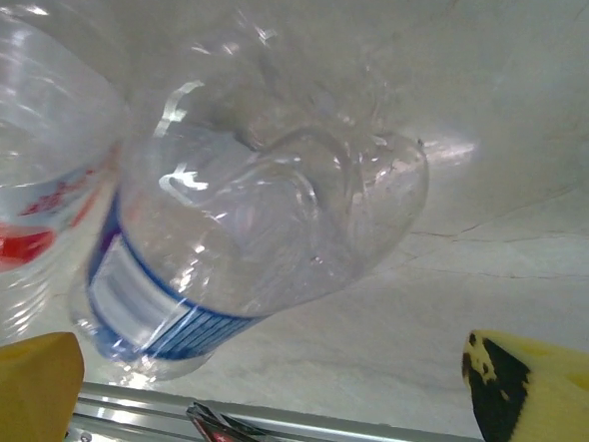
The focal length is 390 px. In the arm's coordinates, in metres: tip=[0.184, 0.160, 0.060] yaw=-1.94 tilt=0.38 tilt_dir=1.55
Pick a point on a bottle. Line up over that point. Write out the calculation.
Bottle: at (11, 200)
Going straight down, the gripper lands at: (324, 226)
Offset right in the picture ≈ -0.068 m
Offset up in the picture ≈ 0.029 m
Picture right, in the arm's axes = (cos(yaw), sin(yaw)) = (cos(-1.94), sin(-1.94)) = (-0.361, -0.933)
Picture up, in the arm's axes = (-sin(yaw), cos(yaw)) = (0.933, -0.361)
Move = offset right × picture right + offset up × picture up = -0.068 × (-0.361, -0.933) + 0.029 × (0.933, -0.361) = (0.052, 0.053) m
Goal = tip + move = (0.184, 0.160) + (0.052, 0.053) = (0.236, 0.213) m
Distance to move = √(0.052² + 0.053²) = 0.074 m
Lined up already (within 0.02 m)? 0.074 ≥ 0.02, so no
